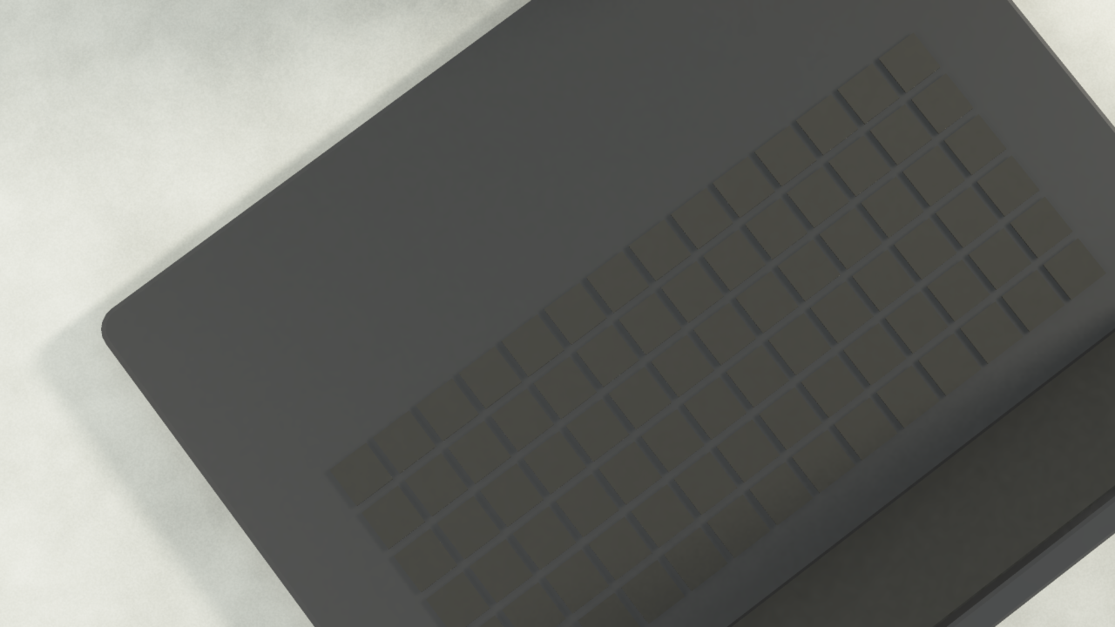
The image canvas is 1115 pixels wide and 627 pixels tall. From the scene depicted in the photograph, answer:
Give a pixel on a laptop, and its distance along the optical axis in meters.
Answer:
(670, 327), 0.859 meters

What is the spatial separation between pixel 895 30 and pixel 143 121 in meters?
0.276

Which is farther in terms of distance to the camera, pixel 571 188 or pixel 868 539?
pixel 571 188

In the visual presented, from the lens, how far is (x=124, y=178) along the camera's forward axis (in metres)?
0.880

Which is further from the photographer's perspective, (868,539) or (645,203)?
(645,203)

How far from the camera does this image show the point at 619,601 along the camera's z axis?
0.845m

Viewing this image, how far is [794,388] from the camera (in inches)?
33.69

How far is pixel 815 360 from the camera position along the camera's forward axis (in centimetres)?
85.8

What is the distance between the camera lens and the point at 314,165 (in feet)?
2.850

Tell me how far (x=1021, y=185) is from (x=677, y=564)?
184 mm

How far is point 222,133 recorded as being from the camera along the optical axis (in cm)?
88.3

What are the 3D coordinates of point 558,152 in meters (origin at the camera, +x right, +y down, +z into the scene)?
(0.000, -0.058, 0.869)

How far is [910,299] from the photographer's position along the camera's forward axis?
0.860 metres

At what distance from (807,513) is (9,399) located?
0.949 ft

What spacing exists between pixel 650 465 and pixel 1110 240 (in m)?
0.184

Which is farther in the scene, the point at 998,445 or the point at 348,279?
the point at 348,279

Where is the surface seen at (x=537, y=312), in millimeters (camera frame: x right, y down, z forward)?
(-7, 0, 861)

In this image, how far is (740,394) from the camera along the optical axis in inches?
33.72
